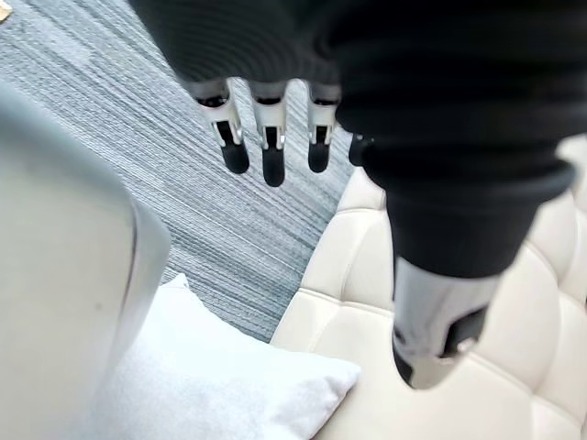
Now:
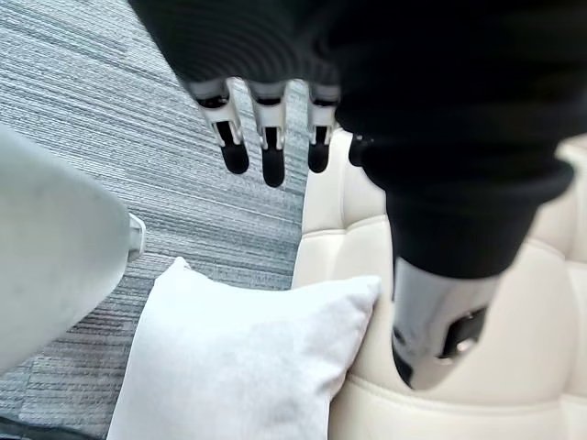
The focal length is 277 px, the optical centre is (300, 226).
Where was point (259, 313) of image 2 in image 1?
[242, 363]
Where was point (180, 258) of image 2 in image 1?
[182, 274]
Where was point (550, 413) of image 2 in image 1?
out of view
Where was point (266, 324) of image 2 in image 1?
[246, 377]
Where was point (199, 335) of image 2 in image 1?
[181, 364]
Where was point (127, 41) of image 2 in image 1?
hidden
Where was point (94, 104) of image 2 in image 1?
[158, 119]
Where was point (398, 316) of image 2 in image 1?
on the gripper
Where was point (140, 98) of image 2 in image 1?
[200, 125]
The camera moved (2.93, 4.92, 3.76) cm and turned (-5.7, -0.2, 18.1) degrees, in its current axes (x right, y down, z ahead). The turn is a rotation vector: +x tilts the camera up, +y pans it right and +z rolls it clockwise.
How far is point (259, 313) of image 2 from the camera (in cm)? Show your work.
In image 1: (242, 363)
Lens distortion: small
Without the rotation = (242, 363) rotated by (5.7, 0.2, -18.1) degrees = (285, 341)
Disparity in y = 341 - 313 = 28 px
Pixels from centre = 341 - 226 = 115 px
Depth = (focal length * move down - pixels from centre * move ahead) / disparity = (277 * 4.92 - 115 * 3.76) / 28 = (1362.84 - 432.4) / 28 = 930.44 / 28 = 33.2 cm
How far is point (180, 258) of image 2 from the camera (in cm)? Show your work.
In image 1: (182, 274)
Lens distortion: small
Without the rotation = (182, 274) rotated by (5.7, 0.2, -18.1) degrees = (201, 280)
Disparity in y = 280 - 258 = 22 px
Pixels from centre = 280 - 226 = 54 px
Depth = (focal length * move down - pixels from centre * move ahead) / disparity = (277 * 4.92 - 54 * 3.76) / 22 = (1362.84 - 203.04) / 22 = 1159.8 / 22 = 52.7 cm
